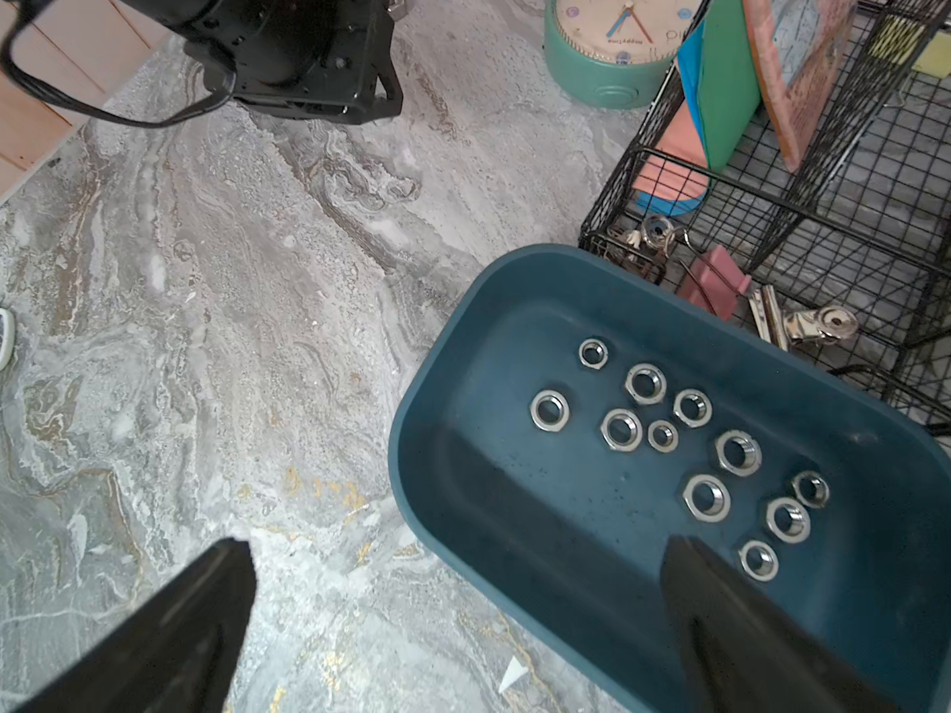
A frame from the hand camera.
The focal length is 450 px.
the silver nut @ (645, 372) distance along gripper axis (mm)	177
range to the round green clock @ (623, 5) from gripper tips (mm)	387
the silver nut @ (645, 372) left/right from fingers (mm)	114 right
